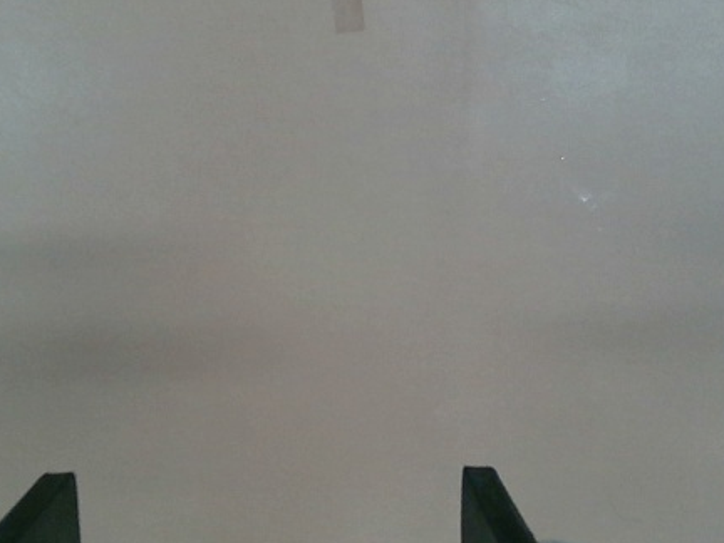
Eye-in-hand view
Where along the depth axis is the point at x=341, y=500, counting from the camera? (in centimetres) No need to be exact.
I'd estimate 60 cm.

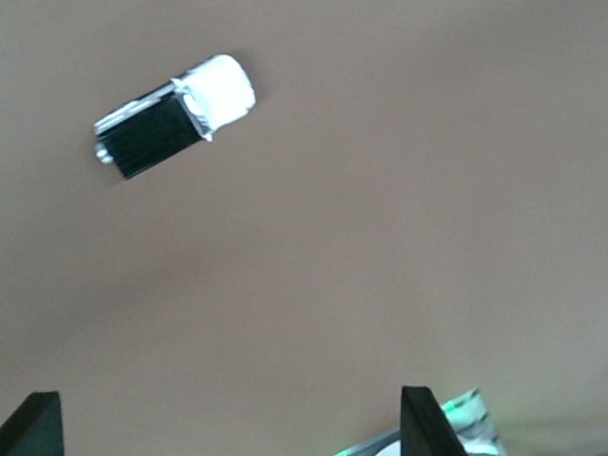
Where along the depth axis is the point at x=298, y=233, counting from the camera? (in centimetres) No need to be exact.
I'd estimate 54 cm.

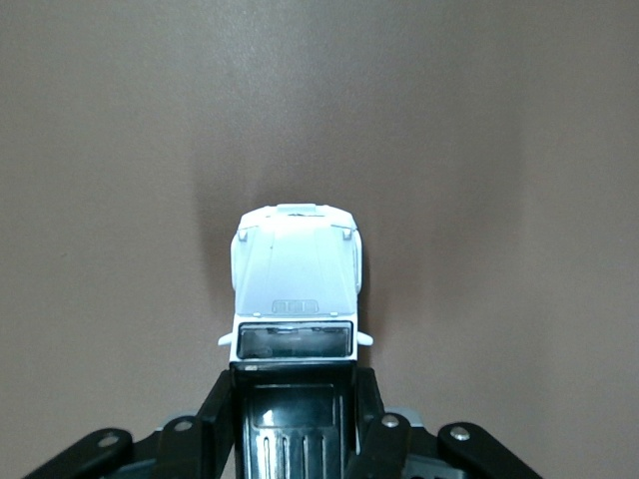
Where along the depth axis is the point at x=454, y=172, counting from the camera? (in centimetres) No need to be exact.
I'd estimate 17 cm.

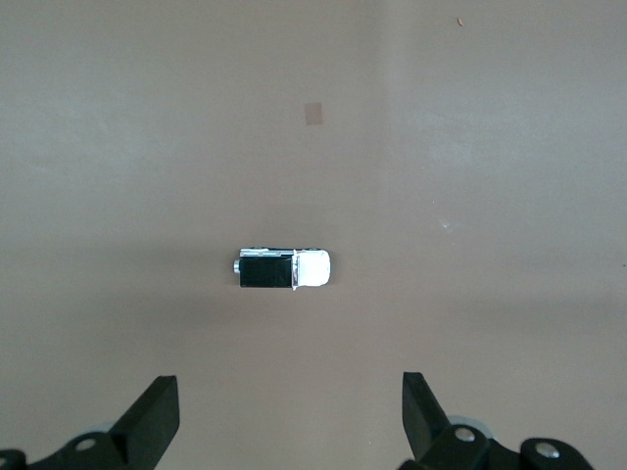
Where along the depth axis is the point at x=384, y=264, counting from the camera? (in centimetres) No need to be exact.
I'd estimate 56 cm.

